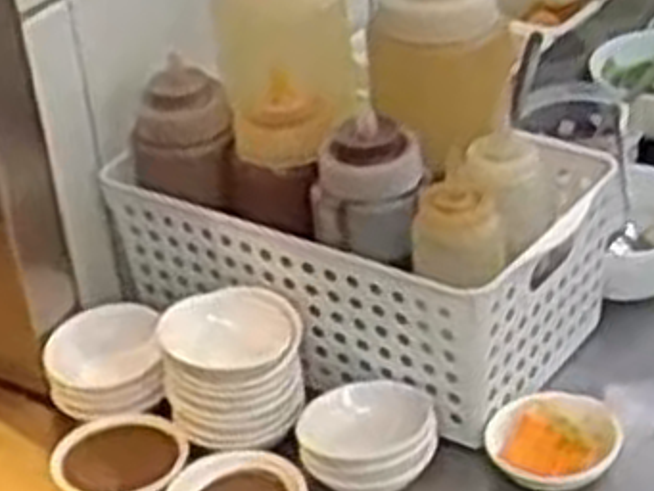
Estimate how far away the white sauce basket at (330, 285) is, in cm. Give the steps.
Opposite edges: (117, 248), (619, 225)
True size ≈ 30.4 cm
Size in the image = √((619 - 117)² + (248 - 225)²) = 503 px
Focal length ≈ 1530 px
Distance = focal length × true size / size in the image = 1530 × 30.4 / 503 = 92.5 cm
